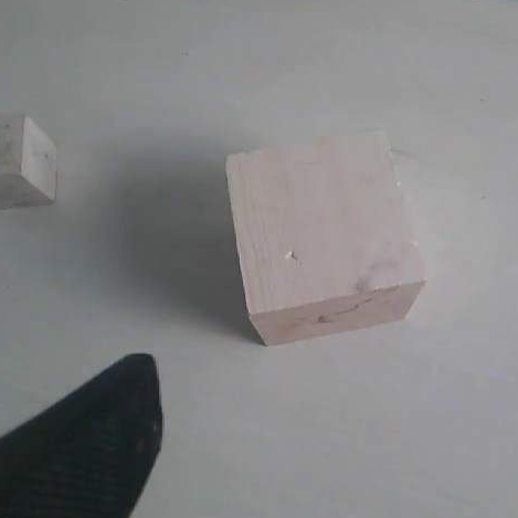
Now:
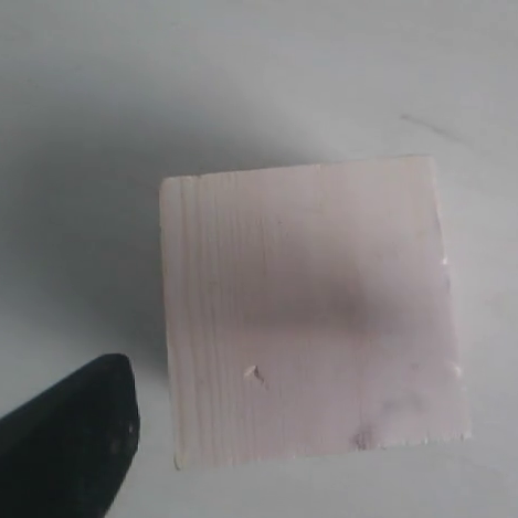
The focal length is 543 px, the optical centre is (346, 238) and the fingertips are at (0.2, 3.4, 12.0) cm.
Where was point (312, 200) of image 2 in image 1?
[314, 157]
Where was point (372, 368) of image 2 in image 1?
[362, 245]
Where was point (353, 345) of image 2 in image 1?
[350, 233]
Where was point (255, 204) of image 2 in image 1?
[281, 162]
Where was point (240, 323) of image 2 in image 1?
[279, 227]
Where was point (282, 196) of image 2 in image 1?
[296, 156]
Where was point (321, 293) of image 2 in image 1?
[327, 206]
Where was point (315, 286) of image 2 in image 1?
[322, 202]
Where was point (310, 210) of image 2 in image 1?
[314, 162]
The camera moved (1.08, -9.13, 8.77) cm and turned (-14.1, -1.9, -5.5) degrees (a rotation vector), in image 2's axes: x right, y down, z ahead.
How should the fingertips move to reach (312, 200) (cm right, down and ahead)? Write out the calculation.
In image 1: (314, 157)
Lens distortion: small
Corrected for the turn = (314, 157) rotated by (14.1, 1.9, 5.5) degrees = (346, 10)
Disparity in y = 10 - 200 = -190 px
Pixels from centre = 10 - 238 = -228 px
Depth = (focal length × move down - pixels from centre × move ahead) / disparity = (543 × (-9.13) - (-228) × 8.77) / (-190) = (-4957.59 - (-1999.56)) / (-190) = -2958.03 / (-190) = 15.6 cm
Right of the camera = (x - centre x) × depth / focal length = (312 - 346) × 15.6 / 543 = -1.0 cm
Down from the camera = (y - centre y) × depth / focal length = (200 - 238) × 15.6 / 543 = -1.1 cm
From the fingertips = (right, down, depth) - fingertips = (-1.0, -1.1, 15.6) - (0.2, 3.4, 12.0) = (-1.2, -4.5, 3.6) cm
Would the fingertips close on that exact spot? no
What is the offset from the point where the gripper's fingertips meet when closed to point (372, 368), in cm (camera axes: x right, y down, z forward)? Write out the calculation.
In image 1: (362, 245)
Lens distortion: small
Corrected for the turn = (362, 245) rotated by (14.1, 1.9, 5.5) degrees = (387, 112)
Disparity in y = 112 - 368 = -256 px
Pixels from centre = 112 - 238 = -126 px
Depth = (focal length × move down - pixels from centre × move ahead) / disparity = (543 × (-9.13) - (-126) × 8.77) / (-256) = (-4957.59 - (-1105.02)) / (-256) = -3852.57 / (-256) = 15.0 cm
Right of the camera = (x - centre x) × depth / focal length = (372 - 346) × 15.0 / 543 = 0.7 cm
Down from the camera = (y - centre y) × depth / focal length = (368 - 238) × 15.0 / 543 = 3.6 cm
From the fingertips = (right, down, depth) - fingertips = (0.7, 3.6, 15.0) - (0.2, 3.4, 12.0) = (0.5, 0.2, 3.0) cm
Would the fingertips close on that exact spot? no
